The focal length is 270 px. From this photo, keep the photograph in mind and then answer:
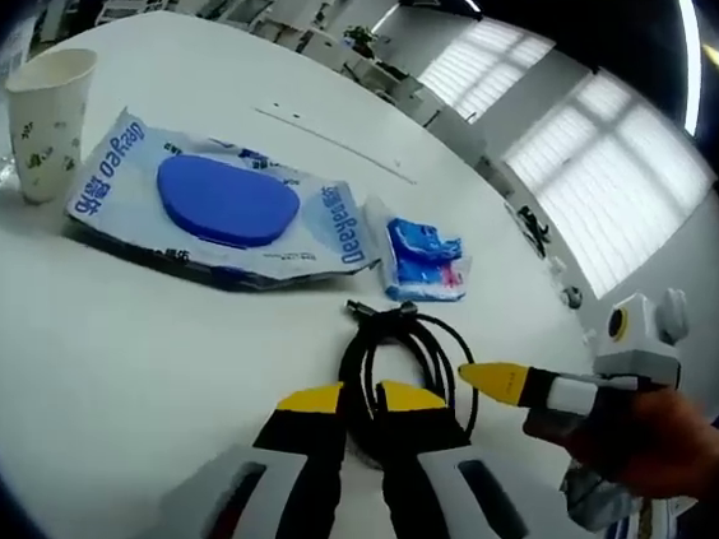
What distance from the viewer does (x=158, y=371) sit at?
0.306ft

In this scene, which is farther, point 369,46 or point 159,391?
point 369,46

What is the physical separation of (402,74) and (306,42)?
1327 millimetres

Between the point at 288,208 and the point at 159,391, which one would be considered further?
the point at 288,208

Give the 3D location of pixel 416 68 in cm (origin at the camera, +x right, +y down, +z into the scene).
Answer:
(97.6, -348.6, 365.3)

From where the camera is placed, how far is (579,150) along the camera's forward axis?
1745 millimetres

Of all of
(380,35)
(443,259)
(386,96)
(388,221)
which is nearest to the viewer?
(388,221)

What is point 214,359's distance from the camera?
116 mm

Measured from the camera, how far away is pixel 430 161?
25.03 inches

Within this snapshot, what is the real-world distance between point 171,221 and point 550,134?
3.092 m

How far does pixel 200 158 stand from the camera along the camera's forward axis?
0.527ft

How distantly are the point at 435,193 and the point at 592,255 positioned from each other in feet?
7.149

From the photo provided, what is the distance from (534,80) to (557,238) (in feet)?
6.449

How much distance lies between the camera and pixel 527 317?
0.452m

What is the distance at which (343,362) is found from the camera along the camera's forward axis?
15.3 centimetres

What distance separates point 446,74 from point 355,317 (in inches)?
175.14

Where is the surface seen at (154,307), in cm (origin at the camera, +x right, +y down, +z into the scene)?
(-10.4, 2.0, 10.7)

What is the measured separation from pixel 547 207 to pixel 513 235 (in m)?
1.741

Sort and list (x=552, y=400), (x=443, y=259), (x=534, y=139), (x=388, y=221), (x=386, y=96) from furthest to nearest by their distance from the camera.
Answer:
(x=386, y=96)
(x=534, y=139)
(x=443, y=259)
(x=388, y=221)
(x=552, y=400)

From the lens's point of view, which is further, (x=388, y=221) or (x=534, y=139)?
(x=534, y=139)

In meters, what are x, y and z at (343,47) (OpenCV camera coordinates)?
(-0.185, -2.441, 2.232)

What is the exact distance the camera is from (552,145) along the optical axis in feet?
6.502

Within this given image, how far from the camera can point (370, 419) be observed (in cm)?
13.4
